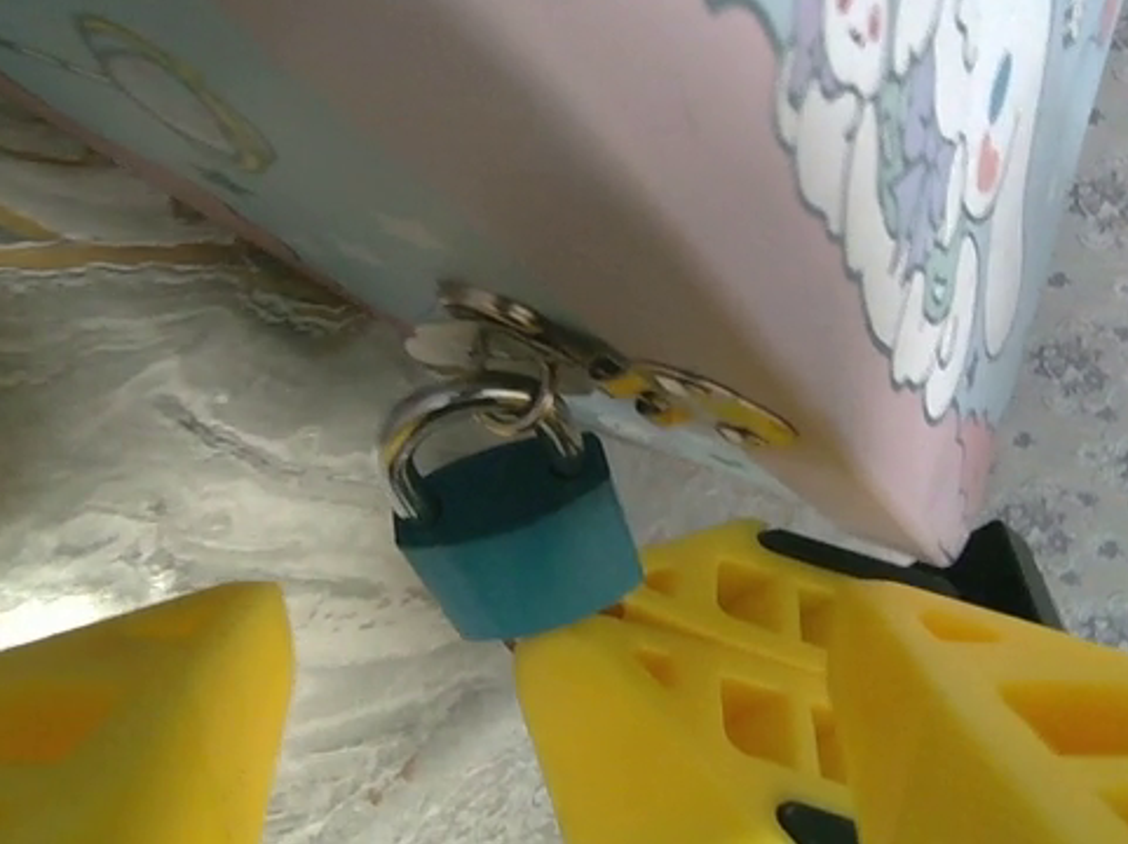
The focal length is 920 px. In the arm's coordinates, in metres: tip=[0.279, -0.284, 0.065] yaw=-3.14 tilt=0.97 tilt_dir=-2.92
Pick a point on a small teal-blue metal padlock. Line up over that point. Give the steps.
Small teal-blue metal padlock: at (517, 533)
Going straight down, the gripper lands at: (428, 576)
Gap right in the picture ~ 0.007 m
Gap up in the picture ~ 0.005 m
Picture right, in the arm's axes = (cos(yaw), sin(yaw)) = (cos(-3.14), sin(-3.14)) = (-1.000, -0.002)
Picture up, in the arm's axes = (-sin(yaw), cos(yaw)) = (0.002, -1.000)
Move = gap right * picture right + gap up * picture up = 0.007 * (-1.000, -0.002) + 0.005 * (0.002, -1.000) = (-0.007, -0.005) m
New position = tip + move = (0.279, -0.284) + (-0.007, -0.005) = (0.272, -0.289) m
Length of the move = sqrt((-0.007)**2 + (-0.005)**2) = 0.009 m
Lined up before moving (within 0.02 m)? 0.009 < 0.02, so yes
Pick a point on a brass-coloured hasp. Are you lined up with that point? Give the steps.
Brass-coloured hasp: at (594, 369)
Going straight down, the gripper lands at: (428, 576)
Gap right in the picture ~ 0.007 m
Gap up in the picture ~ 0.026 m
Picture right, in the arm's axes = (cos(yaw), sin(yaw)) = (cos(-3.14), sin(-3.14)) = (-1.000, -0.002)
Picture up, in the arm's axes = (-sin(yaw), cos(yaw)) = (0.002, -1.000)
Move = gap right * picture right + gap up * picture up = 0.007 * (-1.000, -0.002) + 0.026 * (0.002, -1.000) = (-0.007, -0.026) m
New position = tip + move = (0.279, -0.284) + (-0.007, -0.026) = (0.272, -0.310) m
Length of the move = sqrt((-0.007)**2 + (-0.026)**2) = 0.027 m
Lined up (within 0.02 m)? 0.027 >= 0.02, so no
